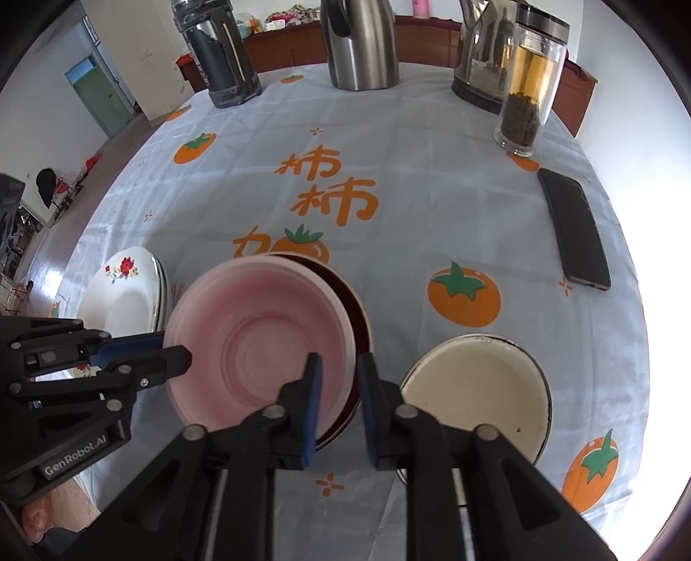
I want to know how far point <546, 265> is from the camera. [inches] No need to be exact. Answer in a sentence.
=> The depth of point <546, 265> is 8 inches.
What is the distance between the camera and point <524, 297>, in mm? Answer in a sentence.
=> Point <524, 297> is at a depth of 188 millimeters.
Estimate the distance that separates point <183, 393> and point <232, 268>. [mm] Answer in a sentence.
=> Measured in 3D, the distance from point <183, 393> to point <232, 268> is 83 millimeters.
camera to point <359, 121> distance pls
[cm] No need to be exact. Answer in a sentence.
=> Seen from the camera, point <359, 121> lies at a depth of 31 centimeters.
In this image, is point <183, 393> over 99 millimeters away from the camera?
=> Yes.
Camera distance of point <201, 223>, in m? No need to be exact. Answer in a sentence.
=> Point <201, 223> appears at a camera distance of 0.28 meters.
